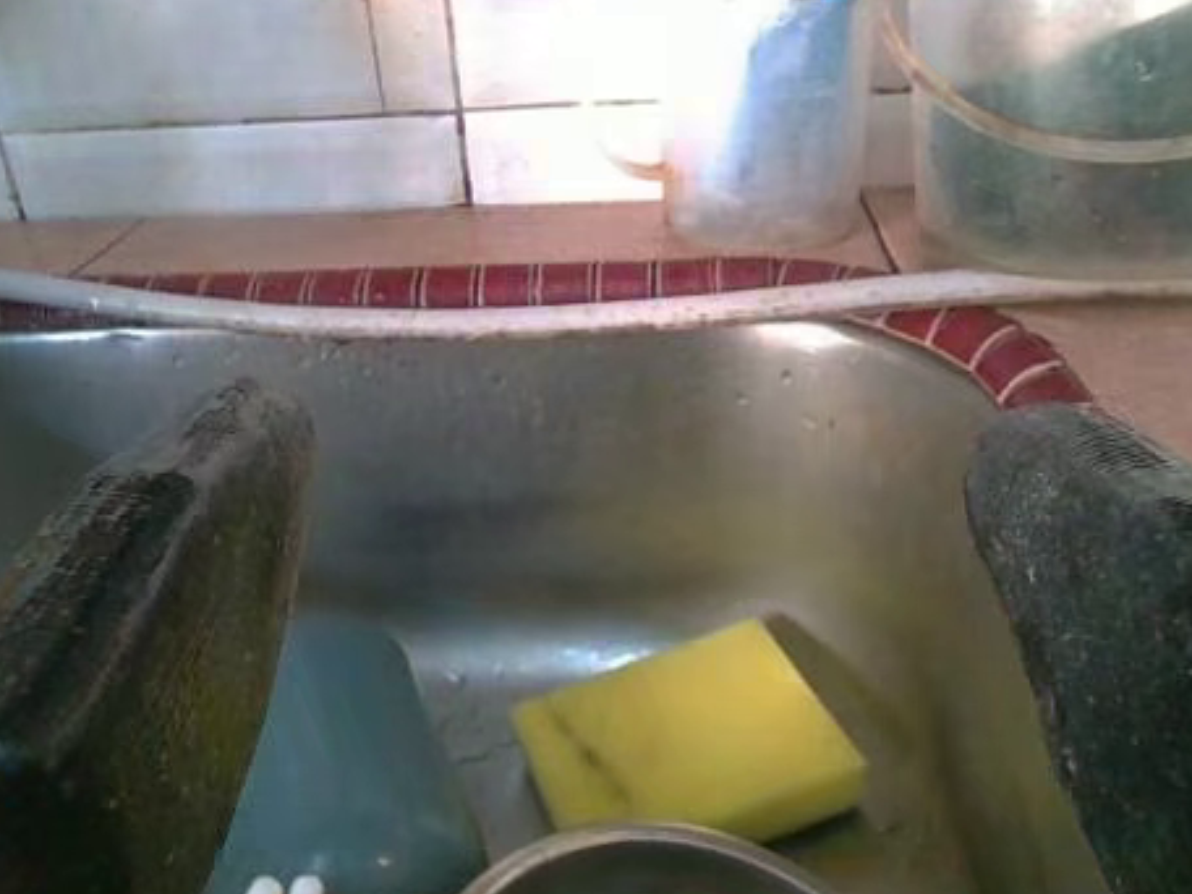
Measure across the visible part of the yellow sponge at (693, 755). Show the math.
True size ≈ 9.3 cm
Edge pixels: (545, 808), (826, 708)
Apparent size = sqrt((826 - 545)^2 + (808 - 708)^2) = 298 px
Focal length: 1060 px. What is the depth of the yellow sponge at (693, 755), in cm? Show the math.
Depth = focal length * true size / apparent size = 1060 * 9.3 / 298 = 33.1 cm
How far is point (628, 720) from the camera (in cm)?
33.9
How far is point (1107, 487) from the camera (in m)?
0.081
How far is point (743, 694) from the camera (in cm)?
34.2
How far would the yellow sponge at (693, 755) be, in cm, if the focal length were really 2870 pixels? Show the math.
Depth = focal length * true size / apparent size = 2870 * 9.3 / 298 = 89.6 cm
